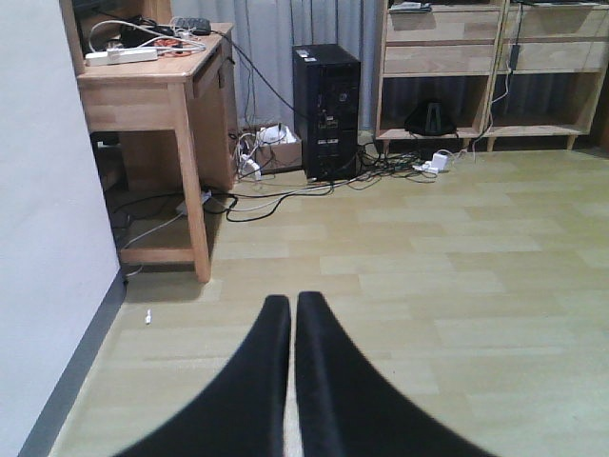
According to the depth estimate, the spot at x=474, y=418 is 1.15 metres from the camera.
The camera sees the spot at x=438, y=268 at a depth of 1.72 metres.
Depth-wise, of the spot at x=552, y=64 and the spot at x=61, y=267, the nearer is the spot at x=61, y=267.
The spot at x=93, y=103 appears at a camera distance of 1.38 metres.
